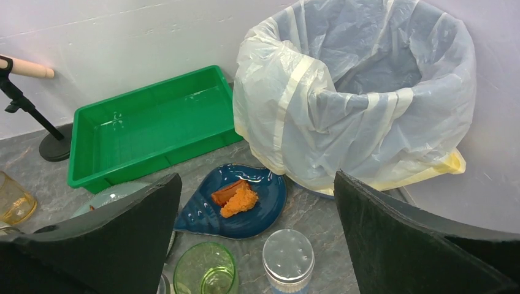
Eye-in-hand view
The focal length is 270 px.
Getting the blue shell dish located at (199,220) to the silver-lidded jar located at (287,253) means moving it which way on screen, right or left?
right
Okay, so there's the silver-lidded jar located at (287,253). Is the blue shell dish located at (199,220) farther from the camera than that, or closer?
farther
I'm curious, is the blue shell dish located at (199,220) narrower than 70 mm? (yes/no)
No.
